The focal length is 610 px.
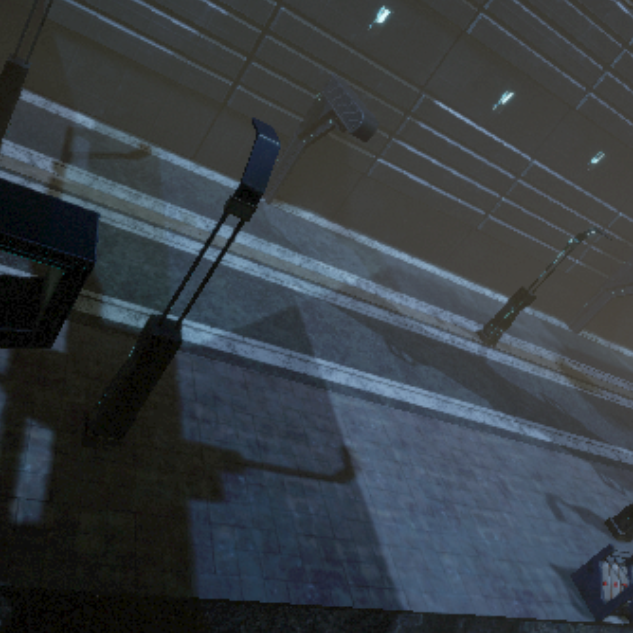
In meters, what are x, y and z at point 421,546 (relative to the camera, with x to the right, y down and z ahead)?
(2.05, 4.41, 12.62)

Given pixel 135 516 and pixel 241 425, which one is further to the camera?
pixel 241 425

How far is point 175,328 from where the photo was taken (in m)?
8.96

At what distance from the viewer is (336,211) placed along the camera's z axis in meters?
23.4

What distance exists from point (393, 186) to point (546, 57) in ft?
23.5

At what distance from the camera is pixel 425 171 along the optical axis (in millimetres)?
22805

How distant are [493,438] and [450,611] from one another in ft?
21.7

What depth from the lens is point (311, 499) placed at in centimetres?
1183

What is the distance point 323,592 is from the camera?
10.5 meters

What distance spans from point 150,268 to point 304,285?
521 centimetres

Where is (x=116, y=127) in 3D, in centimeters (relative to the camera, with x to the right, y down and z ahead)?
(-650, -616, 1893)

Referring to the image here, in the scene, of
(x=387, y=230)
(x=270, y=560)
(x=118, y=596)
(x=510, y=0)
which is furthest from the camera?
(x=387, y=230)

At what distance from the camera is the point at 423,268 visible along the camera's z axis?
83.0ft

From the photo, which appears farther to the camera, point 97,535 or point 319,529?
point 319,529

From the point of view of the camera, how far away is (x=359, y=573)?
11.2 metres

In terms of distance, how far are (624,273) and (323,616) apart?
24.4 metres

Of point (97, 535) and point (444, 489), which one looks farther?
point (444, 489)

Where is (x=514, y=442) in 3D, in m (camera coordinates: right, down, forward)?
(5.67, 3.49, 18.15)

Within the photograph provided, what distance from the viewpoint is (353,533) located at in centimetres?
1181

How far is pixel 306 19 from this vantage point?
60.0 feet

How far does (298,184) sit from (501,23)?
29.3ft

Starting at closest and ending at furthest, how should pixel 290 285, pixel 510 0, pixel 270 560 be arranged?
pixel 270 560, pixel 290 285, pixel 510 0

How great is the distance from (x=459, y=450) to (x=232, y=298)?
22.9 feet
